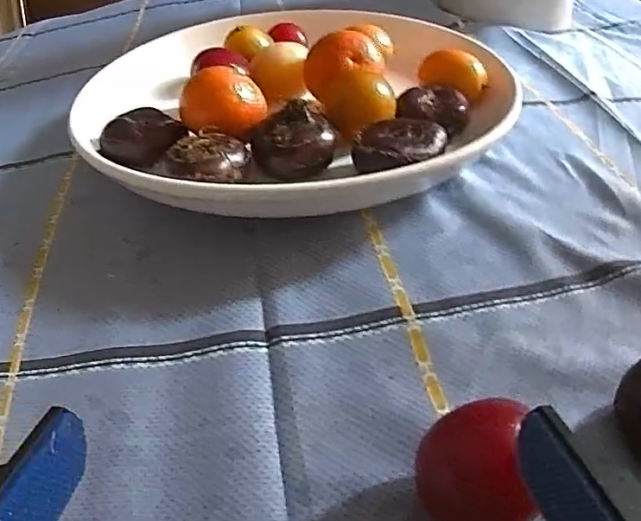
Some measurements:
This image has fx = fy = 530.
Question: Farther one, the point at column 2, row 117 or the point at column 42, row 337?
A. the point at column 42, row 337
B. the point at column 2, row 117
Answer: B

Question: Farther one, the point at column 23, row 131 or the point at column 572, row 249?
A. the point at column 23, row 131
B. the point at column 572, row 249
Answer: A

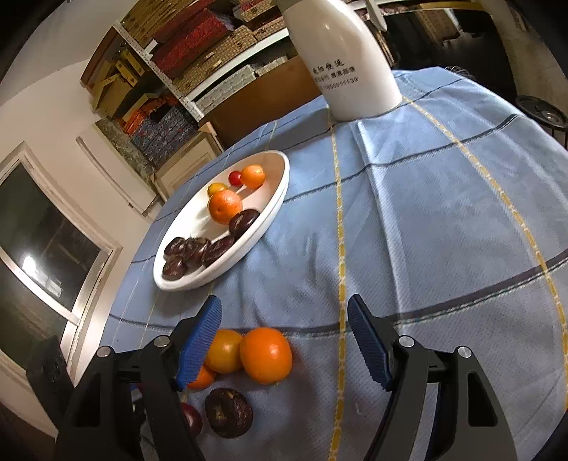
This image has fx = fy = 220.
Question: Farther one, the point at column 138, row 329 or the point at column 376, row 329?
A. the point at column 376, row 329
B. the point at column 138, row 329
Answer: B

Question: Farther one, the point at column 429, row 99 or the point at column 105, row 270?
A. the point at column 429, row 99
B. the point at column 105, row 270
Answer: B

